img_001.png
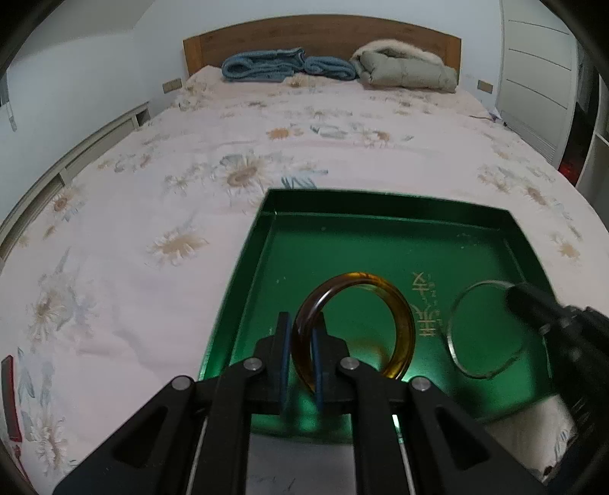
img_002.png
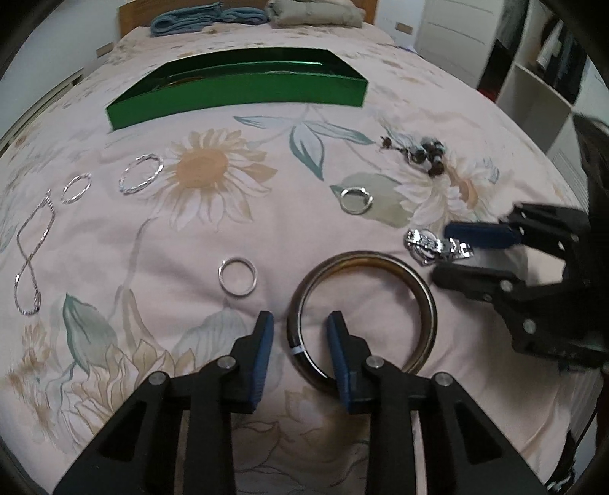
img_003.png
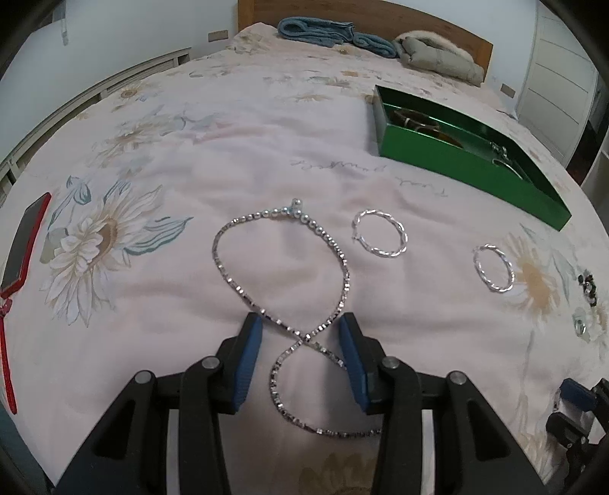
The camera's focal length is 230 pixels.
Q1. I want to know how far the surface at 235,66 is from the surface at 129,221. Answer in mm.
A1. 728 mm

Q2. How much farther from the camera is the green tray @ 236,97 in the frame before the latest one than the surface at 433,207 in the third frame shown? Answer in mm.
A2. 33 mm

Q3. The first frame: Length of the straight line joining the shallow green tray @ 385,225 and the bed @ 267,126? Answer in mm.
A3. 422 mm

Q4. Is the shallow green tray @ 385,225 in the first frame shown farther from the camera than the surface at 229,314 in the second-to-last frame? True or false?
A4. true

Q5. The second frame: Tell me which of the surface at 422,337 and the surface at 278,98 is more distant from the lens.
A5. the surface at 278,98

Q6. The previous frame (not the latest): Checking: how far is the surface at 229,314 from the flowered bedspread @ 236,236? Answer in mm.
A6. 41 mm

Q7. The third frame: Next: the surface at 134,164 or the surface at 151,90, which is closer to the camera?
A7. the surface at 134,164

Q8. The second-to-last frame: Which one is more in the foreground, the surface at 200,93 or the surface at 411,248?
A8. the surface at 411,248

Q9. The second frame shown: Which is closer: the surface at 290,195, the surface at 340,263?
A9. the surface at 340,263

